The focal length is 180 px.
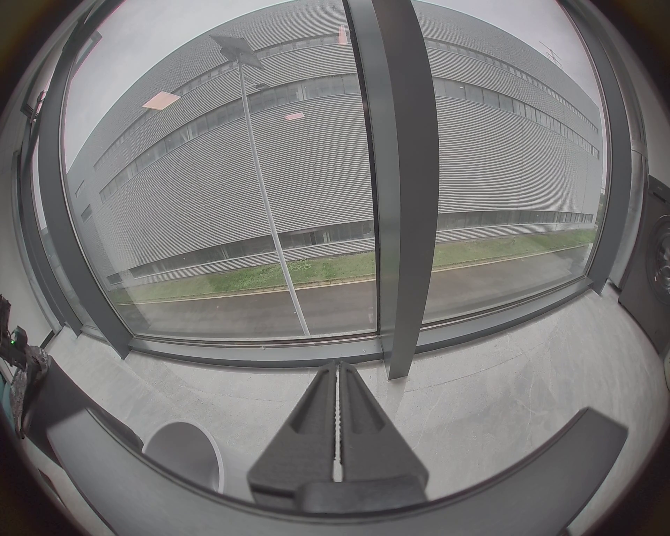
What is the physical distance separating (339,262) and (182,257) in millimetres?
506

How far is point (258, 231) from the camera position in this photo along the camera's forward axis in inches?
17.68

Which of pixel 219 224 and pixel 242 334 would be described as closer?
pixel 219 224

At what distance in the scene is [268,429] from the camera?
1.333 ft

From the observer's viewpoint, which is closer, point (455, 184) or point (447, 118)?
point (447, 118)

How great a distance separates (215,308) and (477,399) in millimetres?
920

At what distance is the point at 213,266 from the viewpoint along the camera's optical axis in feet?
1.631

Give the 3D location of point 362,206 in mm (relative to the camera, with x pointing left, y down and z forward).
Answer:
(-65, -150, 420)

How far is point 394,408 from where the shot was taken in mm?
428

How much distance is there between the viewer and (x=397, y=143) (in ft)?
0.693

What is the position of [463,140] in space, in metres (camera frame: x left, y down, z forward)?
(-0.314, -0.313, 0.327)

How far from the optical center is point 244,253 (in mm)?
478

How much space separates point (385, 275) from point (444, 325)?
1.280 feet

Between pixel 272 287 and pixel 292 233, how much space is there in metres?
0.184

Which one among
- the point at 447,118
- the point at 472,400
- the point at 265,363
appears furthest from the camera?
the point at 265,363

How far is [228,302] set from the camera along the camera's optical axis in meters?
0.564

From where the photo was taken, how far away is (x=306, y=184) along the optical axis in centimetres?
39.4

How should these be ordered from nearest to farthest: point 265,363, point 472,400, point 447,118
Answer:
point 447,118 → point 472,400 → point 265,363

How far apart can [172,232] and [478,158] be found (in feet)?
2.941

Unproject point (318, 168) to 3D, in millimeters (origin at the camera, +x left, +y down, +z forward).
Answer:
(37, -227, 378)

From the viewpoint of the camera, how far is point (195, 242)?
457 mm

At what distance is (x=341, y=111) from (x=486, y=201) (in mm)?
449
